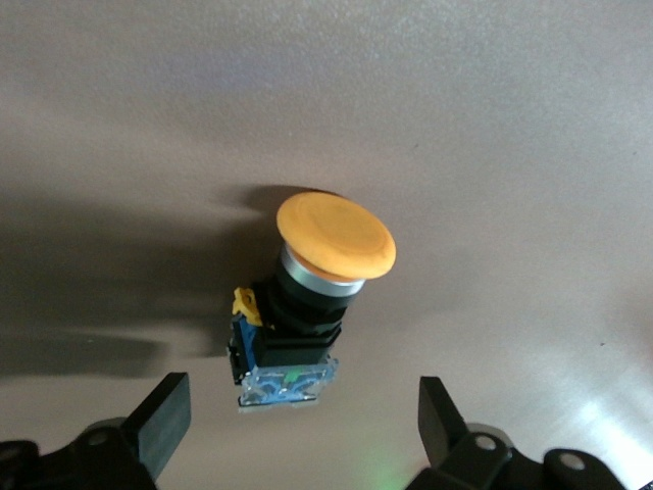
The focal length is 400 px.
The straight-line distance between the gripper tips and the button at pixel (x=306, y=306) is 2.3 inches.
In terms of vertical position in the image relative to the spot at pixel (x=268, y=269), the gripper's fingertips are further down.
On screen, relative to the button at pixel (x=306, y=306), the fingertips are lower.
